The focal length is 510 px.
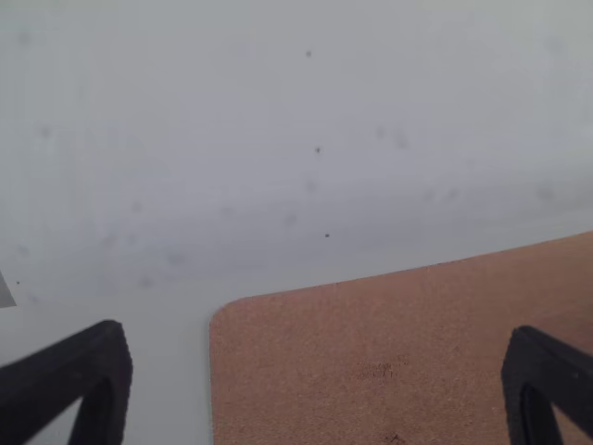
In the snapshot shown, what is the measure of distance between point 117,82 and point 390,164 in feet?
1.382

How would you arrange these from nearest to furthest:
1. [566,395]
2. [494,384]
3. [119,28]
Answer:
[566,395] → [494,384] → [119,28]

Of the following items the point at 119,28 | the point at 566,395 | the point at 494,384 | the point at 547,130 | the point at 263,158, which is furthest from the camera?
the point at 547,130

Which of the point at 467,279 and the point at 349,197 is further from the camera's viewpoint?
the point at 349,197

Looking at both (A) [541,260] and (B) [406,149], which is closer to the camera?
(A) [541,260]

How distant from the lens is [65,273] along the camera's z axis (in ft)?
2.478

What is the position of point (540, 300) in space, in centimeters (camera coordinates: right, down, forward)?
(19.5, 6.1, 40.9)

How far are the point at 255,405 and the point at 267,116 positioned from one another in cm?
44.9

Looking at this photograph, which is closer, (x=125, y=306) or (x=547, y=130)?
(x=125, y=306)

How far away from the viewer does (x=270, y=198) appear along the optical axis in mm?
758

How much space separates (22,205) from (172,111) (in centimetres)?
29.5

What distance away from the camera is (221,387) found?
362mm

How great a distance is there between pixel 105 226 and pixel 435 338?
549 mm

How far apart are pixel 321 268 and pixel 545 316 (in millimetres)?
219

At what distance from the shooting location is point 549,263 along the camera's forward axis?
0.453 metres

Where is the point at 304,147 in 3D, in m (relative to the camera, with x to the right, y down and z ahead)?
(-0.022, -0.119, 0.727)

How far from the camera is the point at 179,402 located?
0.351m

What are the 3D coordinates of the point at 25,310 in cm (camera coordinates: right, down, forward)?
(-32.0, 8.6, 46.2)

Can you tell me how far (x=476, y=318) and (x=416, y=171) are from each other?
0.410 metres

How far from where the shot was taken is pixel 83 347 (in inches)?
3.00

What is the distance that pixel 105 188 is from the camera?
2.283 feet

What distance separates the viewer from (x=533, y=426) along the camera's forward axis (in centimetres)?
8.1

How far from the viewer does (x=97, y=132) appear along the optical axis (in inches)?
25.65
